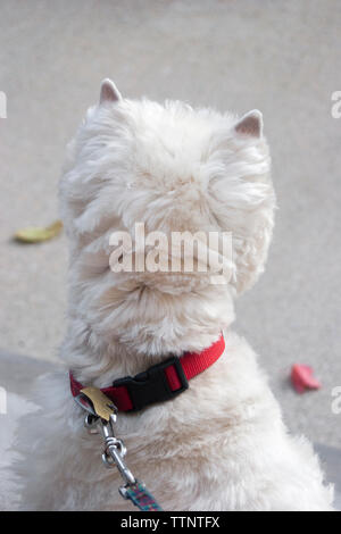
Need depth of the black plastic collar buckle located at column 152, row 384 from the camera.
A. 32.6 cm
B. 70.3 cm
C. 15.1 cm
B.

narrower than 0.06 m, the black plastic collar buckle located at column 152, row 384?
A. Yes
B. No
A.

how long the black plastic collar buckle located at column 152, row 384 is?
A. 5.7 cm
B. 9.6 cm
A.

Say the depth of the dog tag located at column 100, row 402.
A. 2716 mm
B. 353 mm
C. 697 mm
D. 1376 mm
C.

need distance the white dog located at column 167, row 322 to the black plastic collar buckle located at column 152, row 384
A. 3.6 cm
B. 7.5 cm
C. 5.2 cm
C.

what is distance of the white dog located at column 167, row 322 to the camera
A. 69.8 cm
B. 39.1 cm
A.

